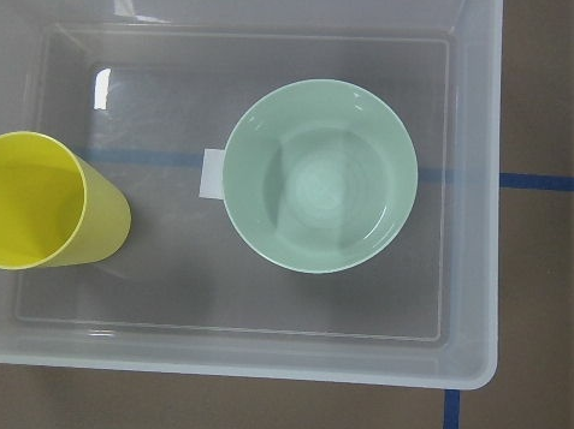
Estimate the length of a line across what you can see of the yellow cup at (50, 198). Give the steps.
Physical size: about 7.2 cm
Edges: (50, 137), (50, 266)
Size in the image = 266 - 137 = 129 px
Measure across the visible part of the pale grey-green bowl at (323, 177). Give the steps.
Physical size: about 12.1 cm
Edges: (249, 246), (388, 107)
Size in the image = sqrt((388 - 249)^2 + (246 - 107)^2) = 197 px
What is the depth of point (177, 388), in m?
0.375
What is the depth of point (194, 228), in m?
0.388
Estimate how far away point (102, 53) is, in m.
0.404
